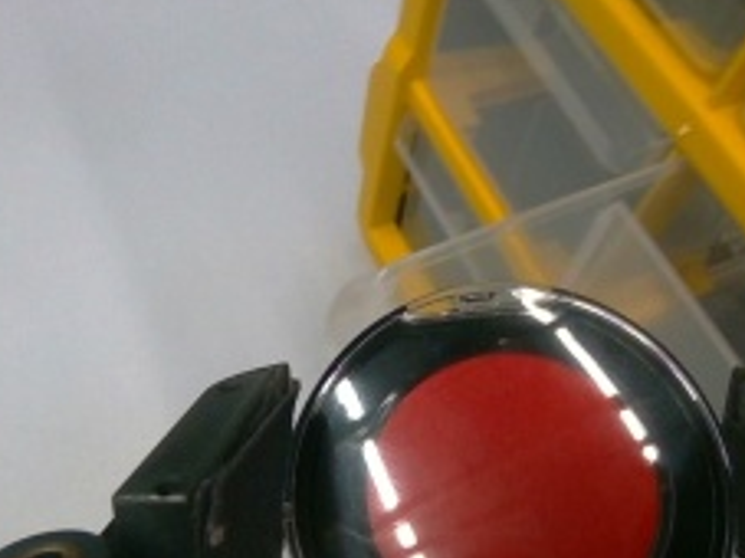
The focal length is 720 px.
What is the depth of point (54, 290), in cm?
35.0
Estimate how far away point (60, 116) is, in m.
0.398
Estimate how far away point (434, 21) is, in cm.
26.7
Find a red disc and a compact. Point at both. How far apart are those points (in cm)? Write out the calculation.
Red disc: pixel (510, 454), depth ≈ 8.5 cm
Compact: pixel (510, 533), depth ≈ 8.1 cm
Gap across the image ≈ 0.9 cm
Depth gap = 8.5 - 8.1 = 0.4 cm
Distance = sqrt(gap across the image^2 + depth gap^2) = sqrt(0.9^2 + 0.4^2) = 1.0 cm
